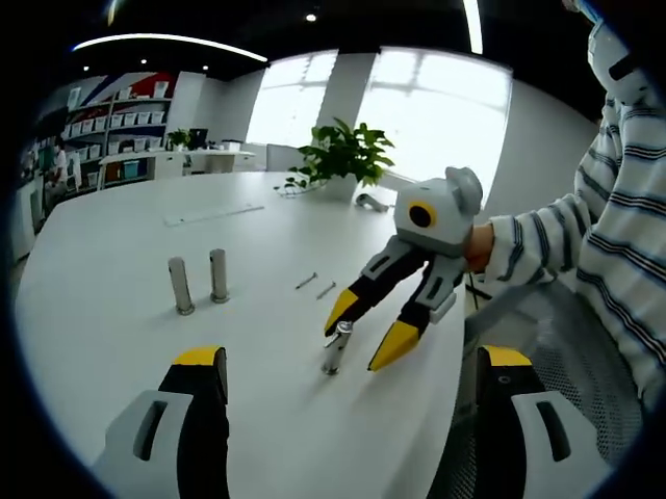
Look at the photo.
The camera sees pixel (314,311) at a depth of 10.8 in.
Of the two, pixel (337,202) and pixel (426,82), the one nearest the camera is pixel (337,202).
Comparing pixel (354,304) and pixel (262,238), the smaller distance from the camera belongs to pixel (354,304).
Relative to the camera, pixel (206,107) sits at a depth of 138.4 in.
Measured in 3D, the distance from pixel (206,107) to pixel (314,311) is 228.7 in.
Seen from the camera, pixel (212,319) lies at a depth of 8.2 in.
